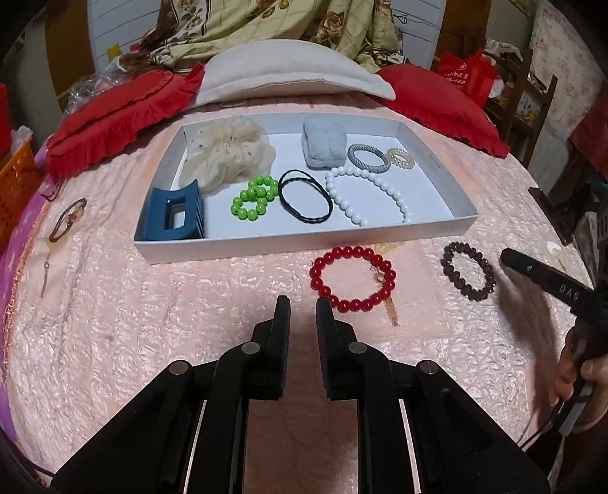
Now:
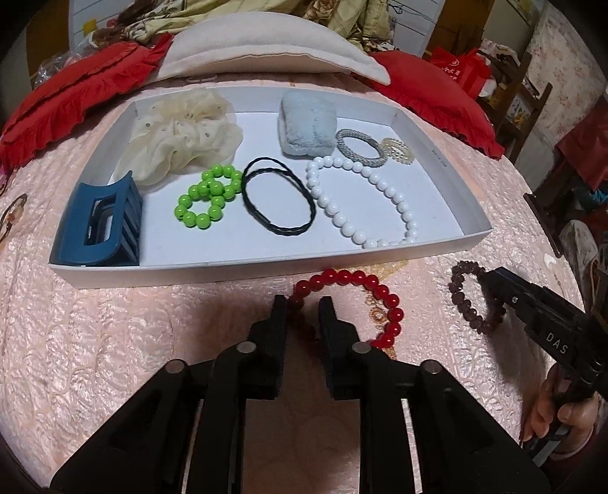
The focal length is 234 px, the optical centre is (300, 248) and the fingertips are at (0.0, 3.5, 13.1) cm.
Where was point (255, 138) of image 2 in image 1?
[285, 155]
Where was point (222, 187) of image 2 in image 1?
[265, 191]
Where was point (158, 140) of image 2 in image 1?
[214, 158]
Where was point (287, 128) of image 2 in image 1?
[309, 146]
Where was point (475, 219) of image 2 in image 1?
[464, 208]
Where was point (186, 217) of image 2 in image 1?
[240, 212]
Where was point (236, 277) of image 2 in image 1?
[277, 250]
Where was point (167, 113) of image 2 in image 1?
[214, 136]
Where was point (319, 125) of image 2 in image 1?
[332, 143]
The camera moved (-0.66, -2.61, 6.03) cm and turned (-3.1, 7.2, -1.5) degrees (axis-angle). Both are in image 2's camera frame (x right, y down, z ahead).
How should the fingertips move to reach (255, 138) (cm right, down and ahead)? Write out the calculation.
In image 1: (285, 155)
Lens distortion: small
Corrected for the turn = (285, 155) rotated by (3.1, -7.2, 1.5) degrees = (257, 138)
Disparity in x = 257 − 255 = 2 px, too small to triangulate
Estimated depth ≈ 20.2 cm
Right of the camera ≈ -4.3 cm
Down from the camera ≈ -10.4 cm
Offset = (right, down, depth) − fingertips = (-4.3, -10.4, 20.2) − (0.0, 3.5, 13.1) = (-4.3, -13.9, 7.1) cm
Between the fingers? no
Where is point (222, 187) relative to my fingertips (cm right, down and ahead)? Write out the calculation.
In image 1: (265, 191)
Lens distortion: too large to triangulate
Estimated depth ≈ 14.9 cm
Right of the camera ≈ -5.3 cm
Down from the camera ≈ -4.1 cm
Offset = (right, down, depth) − fingertips = (-5.3, -4.1, 14.9) − (0.0, 3.5, 13.1) = (-5.3, -7.6, 1.8) cm
Between the fingers? no
